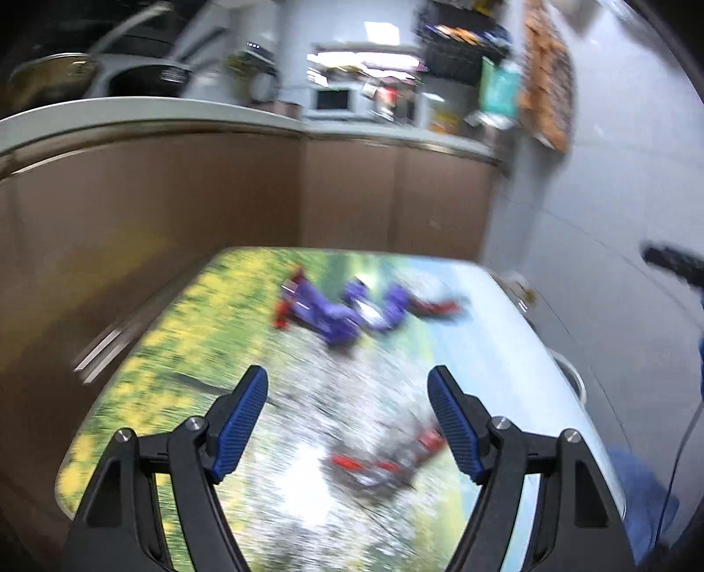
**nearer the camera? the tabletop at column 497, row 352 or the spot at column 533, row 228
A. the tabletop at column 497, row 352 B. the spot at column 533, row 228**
A.

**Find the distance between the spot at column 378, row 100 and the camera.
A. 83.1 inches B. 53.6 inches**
B.

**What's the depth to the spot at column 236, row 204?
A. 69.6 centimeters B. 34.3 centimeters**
A.

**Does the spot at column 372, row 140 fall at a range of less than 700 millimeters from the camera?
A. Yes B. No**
B.

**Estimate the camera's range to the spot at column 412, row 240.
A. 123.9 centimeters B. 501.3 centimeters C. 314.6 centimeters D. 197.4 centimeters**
A.

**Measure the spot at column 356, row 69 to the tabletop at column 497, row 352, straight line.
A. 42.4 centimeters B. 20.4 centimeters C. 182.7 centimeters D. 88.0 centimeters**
C.

